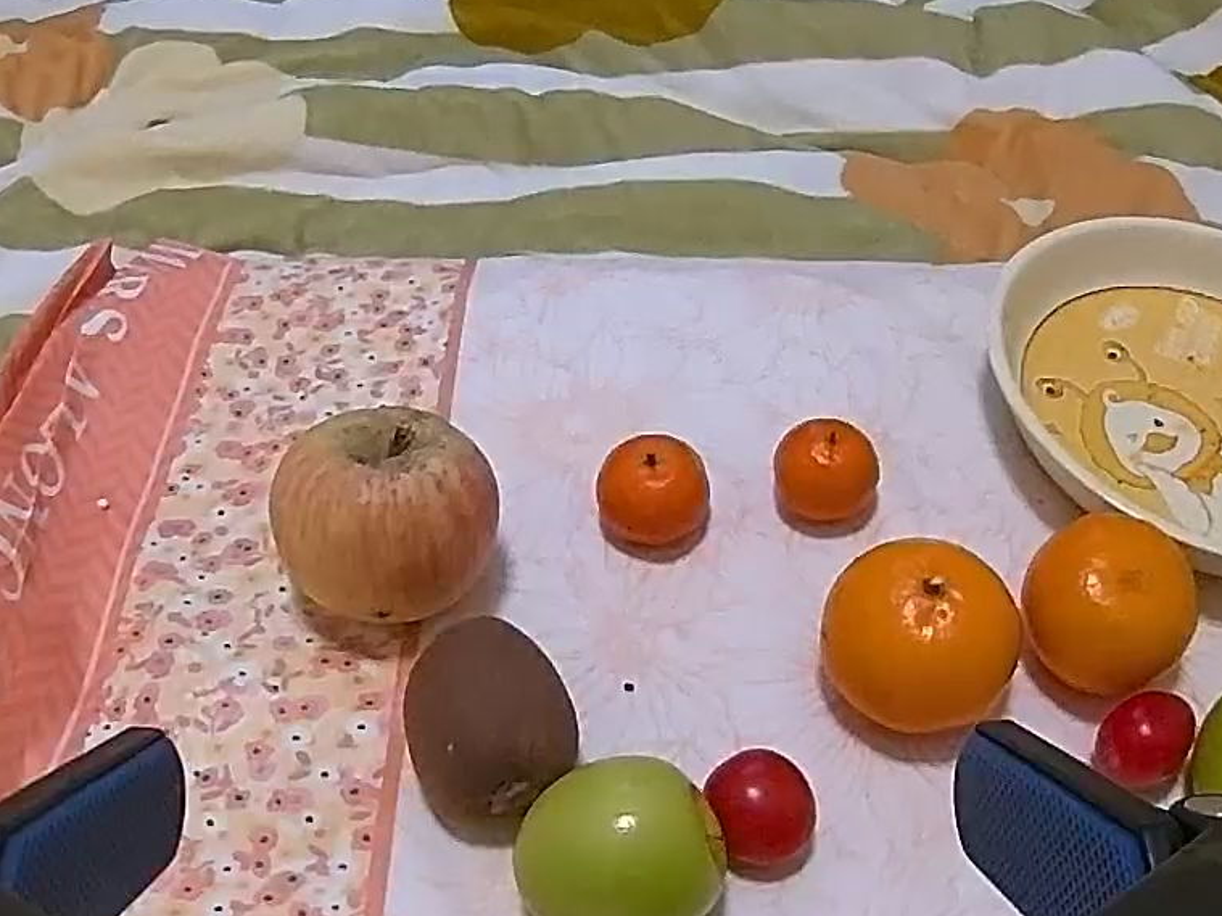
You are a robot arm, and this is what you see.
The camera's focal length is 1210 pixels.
Which way across the photo must the pink floral cloth seen at 752,346 be dragged so that it reaches the red-yellow apple seen at 385,515? Answer right or left. left
I need to know whether the red-yellow apple seen at 385,515 is too wide for fingers that open to 0.04 meters. Is it? Return a boolean. true
To bring the pink floral cloth seen at 752,346 to the kiwi seen at 490,720, should the robot move it toward the left or the right side of the image? left
depth check: moving the pink floral cloth seen at 752,346 to the kiwi seen at 490,720, does it go closer to the camera or farther from it? closer
which way does the kiwi seen at 490,720 move in the image to get to the red-yellow apple seen at 385,515, up or down? up
Toward the red-yellow apple seen at 385,515 in the image: is the pink floral cloth seen at 752,346 moved up or down? down
